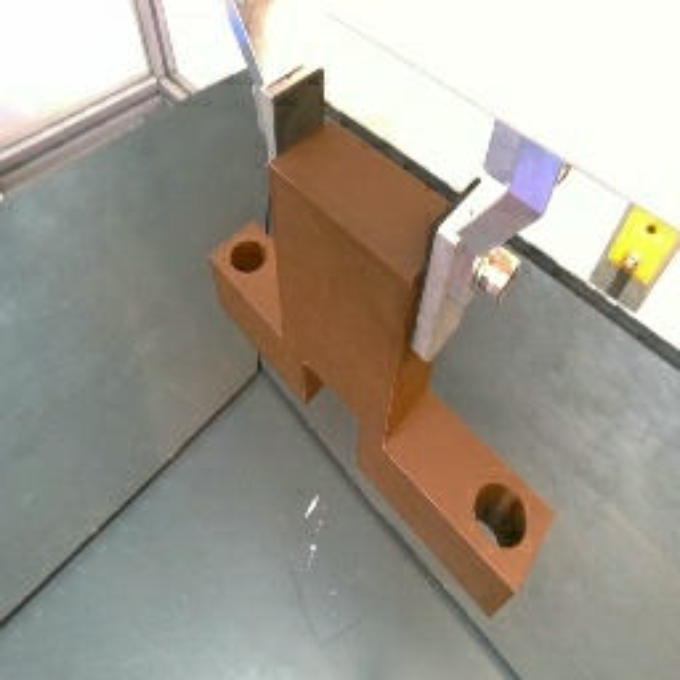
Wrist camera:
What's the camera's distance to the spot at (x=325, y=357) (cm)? 18.0 centimeters
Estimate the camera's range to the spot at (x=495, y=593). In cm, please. 16.1 centimeters
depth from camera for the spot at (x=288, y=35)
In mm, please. 141 millimeters
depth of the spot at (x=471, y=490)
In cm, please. 17.0 centimeters
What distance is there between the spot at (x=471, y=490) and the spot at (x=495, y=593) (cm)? 3.0 centimeters
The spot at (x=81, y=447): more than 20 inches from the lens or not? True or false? false
